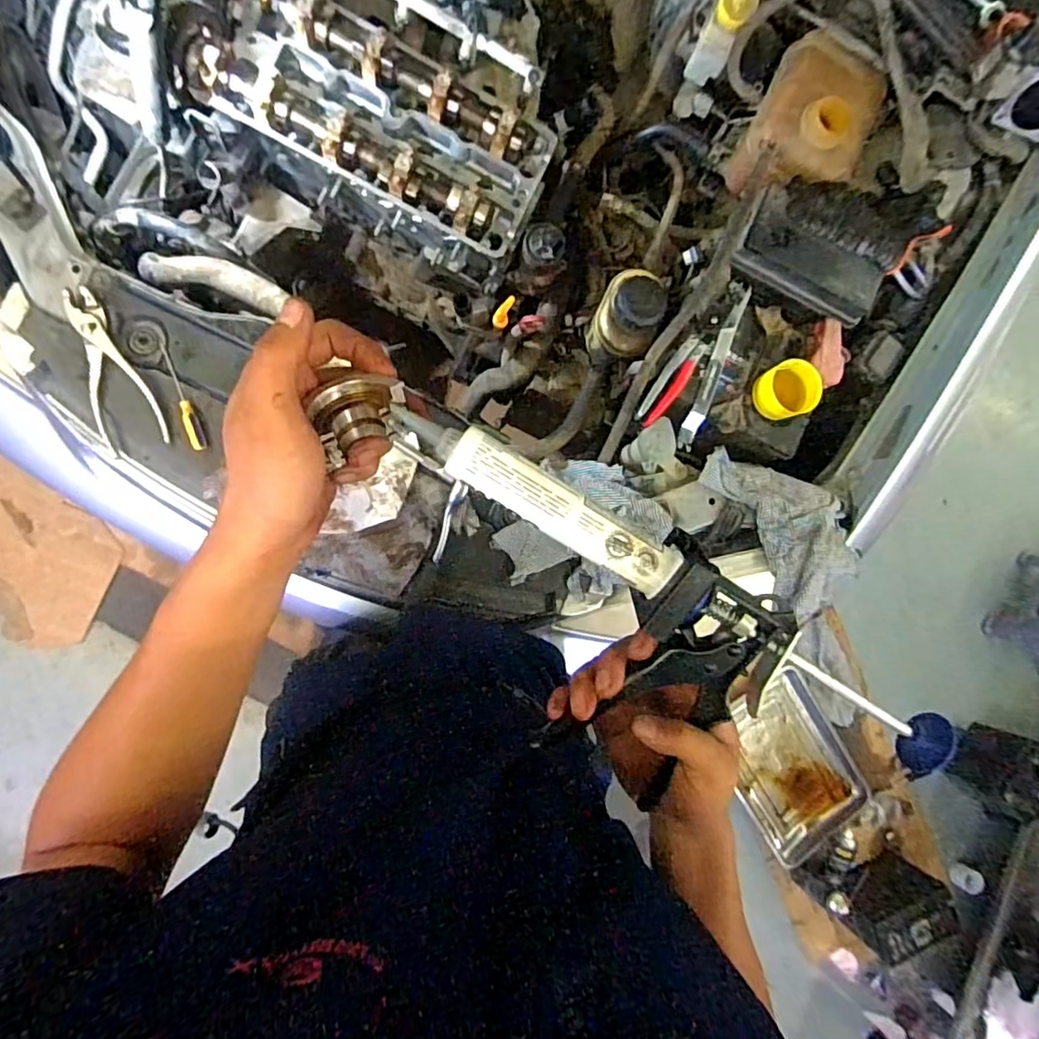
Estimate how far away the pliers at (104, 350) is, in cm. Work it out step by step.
Opposite edges: (68, 288), (114, 449)
Actual span across the view ~ 20.2 cm
Span in the image = sqrt((114 - 68)**2 + (449 - 288)**2) = 167 px
Focal length ~ 590 px
Distance = focal length * actual span / span in the image = 590 * 20.2 / 167 = 71.4 cm
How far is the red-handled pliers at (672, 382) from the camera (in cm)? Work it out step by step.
Opposite edges: (700, 338), (642, 427)
Actual span across the view ~ 13.9 cm
Span in the image = sqrt((700 - 642)**2 + (427 - 338)**2) = 106 px
Distance = focal length * actual span / span in the image = 590 * 13.9 / 106 = 77.4 cm
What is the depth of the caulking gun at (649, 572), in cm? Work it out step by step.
Opposite edges: (396, 408), (915, 778)
Actual span across the view ~ 39.6 cm
Span in the image = sqrt((915 - 396)**2 + (778 - 408)**2) = 637 px
Distance = focal length * actual span / span in the image = 590 * 39.6 / 637 = 36.7 cm
